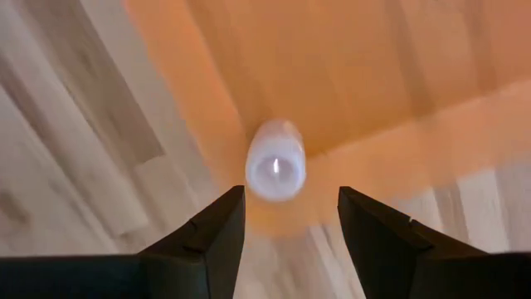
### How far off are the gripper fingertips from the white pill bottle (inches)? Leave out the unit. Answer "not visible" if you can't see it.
1.3

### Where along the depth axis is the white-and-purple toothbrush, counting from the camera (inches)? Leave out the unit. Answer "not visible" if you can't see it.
not visible

